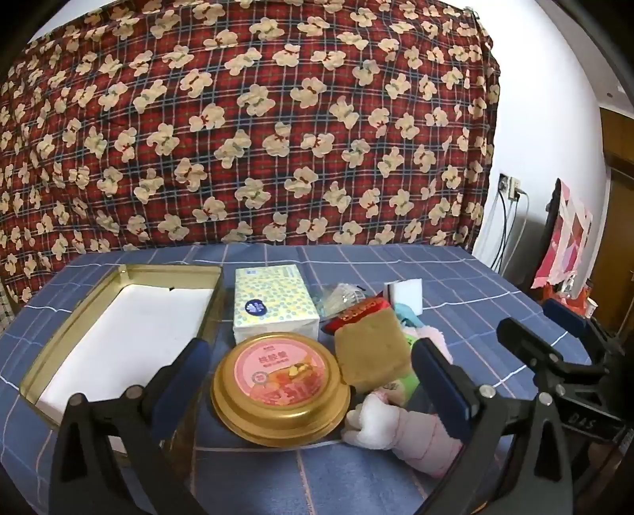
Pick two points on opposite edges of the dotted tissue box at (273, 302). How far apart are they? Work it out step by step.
Physical size ≈ 9.1 cm
Endpoints: (233, 305), (312, 301)
Size in the image = √((312 - 233)² + (305 - 301)²) = 79 px
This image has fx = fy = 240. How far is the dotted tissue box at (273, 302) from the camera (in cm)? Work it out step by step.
Depth = focal length × physical size / size in the image = 240 × 9.1 / 79 = 27.6 cm
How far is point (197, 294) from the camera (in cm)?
34.3
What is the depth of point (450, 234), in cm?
68.9
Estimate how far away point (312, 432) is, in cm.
14.9
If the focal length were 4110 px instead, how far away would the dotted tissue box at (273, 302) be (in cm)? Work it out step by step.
Depth = focal length × physical size / size in the image = 4110 × 9.1 / 79 = 473.4 cm
